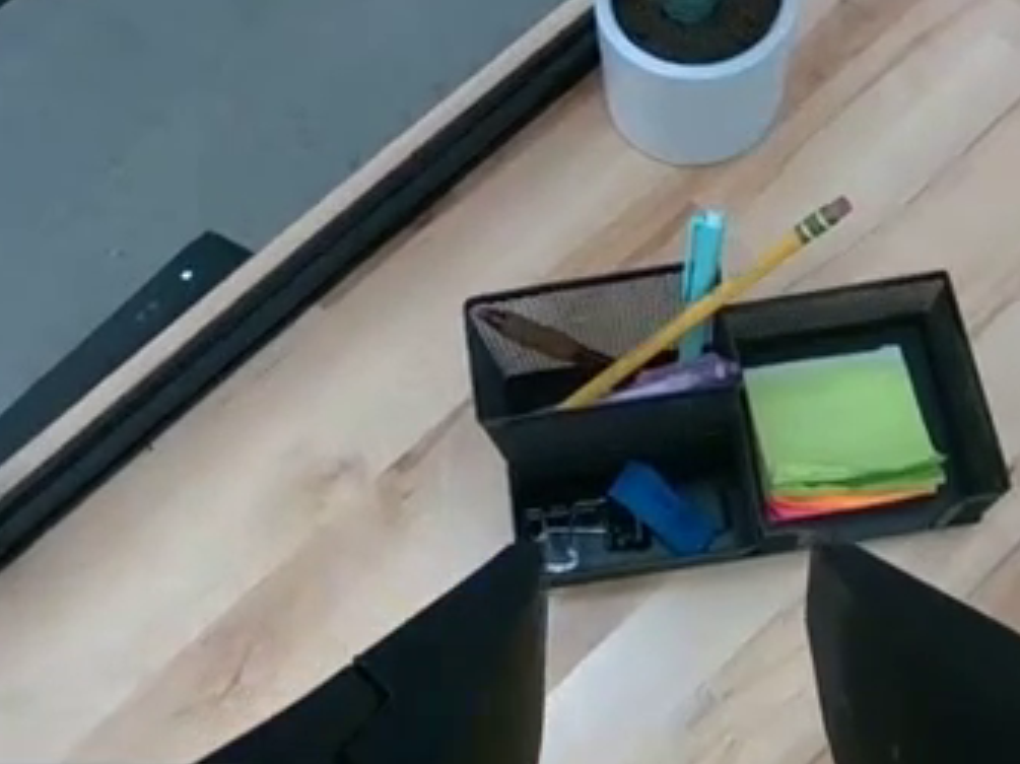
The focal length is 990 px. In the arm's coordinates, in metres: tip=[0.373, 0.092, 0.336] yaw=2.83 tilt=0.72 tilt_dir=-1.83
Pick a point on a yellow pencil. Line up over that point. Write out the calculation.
Yellow pencil: at (814, 226)
Going straight down, the gripper lands at: (655, 746)
Gap right in the image ≈ 0.058 m
Gap up in the image ≈ 0.167 m
Image right, in the arm's axes = (cos(yaw), sin(yaw)) = (cos(2.83), sin(2.83)) = (-0.952, 0.307)
Image up, in the arm's axes = (-sin(yaw), cos(yaw)) = (-0.307, -0.952)
Move = gap right × image right + gap up × image up = 0.058 × (-0.952, 0.307) + 0.167 × (-0.307, -0.952) = (-0.106, -0.141) m
Goal = tip + move = (0.373, 0.092) + (-0.106, -0.141) = (0.267, -0.049) m
Distance to move = √((-0.106)² + (-0.141)²) = 0.176 m
Lined up before moving (within 0.02 m)? 0.176 ≥ 0.02, so no
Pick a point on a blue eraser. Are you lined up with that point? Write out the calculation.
Blue eraser: at (665, 512)
Going straight down, the gripper lands at: (655, 746)
Gap right in the image ≈ 0.006 m
Gap up in the image ≈ 0.099 m
Image right, in the arm's axes = (cos(yaw), sin(yaw)) = (cos(2.83), sin(2.83)) = (-0.952, 0.307)
Image up, in the arm's axes = (-sin(yaw), cos(yaw)) = (-0.307, -0.952)
Move = gap right × image right + gap up × image up = 0.006 × (-0.952, 0.307) + 0.099 × (-0.307, -0.952) = (-0.036, -0.092) m
Goal = tip + move = (0.373, 0.092) + (-0.036, -0.092) = (0.337, 0.000) m
Distance to move = √((-0.036)² + (-0.092)²) = 0.099 m
Lined up (within 0.02 m)? 0.099 ≥ 0.02, so no
